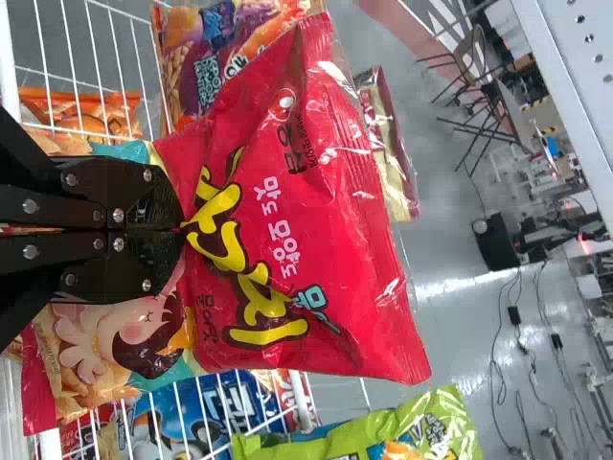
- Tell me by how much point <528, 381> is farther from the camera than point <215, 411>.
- Close to 3.14 meters.
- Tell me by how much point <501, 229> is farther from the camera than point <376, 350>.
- Close to 3.48 meters.
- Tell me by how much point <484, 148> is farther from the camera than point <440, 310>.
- Close to 1.70 meters.
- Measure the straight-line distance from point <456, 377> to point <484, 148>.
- Around 2.99 meters, point to point.
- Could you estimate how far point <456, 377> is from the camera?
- That's 2.81 meters.
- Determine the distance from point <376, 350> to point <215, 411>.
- Approximately 0.35 meters.
